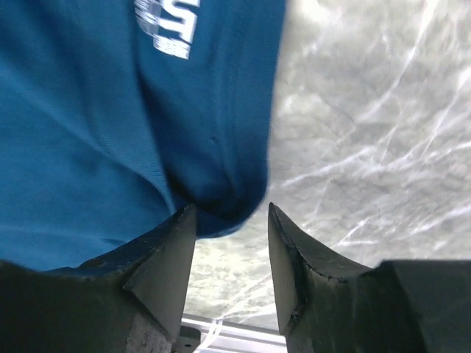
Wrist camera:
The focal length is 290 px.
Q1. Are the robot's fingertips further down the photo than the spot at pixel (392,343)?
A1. no

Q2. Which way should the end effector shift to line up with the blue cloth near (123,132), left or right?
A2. left

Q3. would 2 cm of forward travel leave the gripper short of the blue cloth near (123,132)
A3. no

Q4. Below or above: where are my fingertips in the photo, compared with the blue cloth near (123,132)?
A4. below

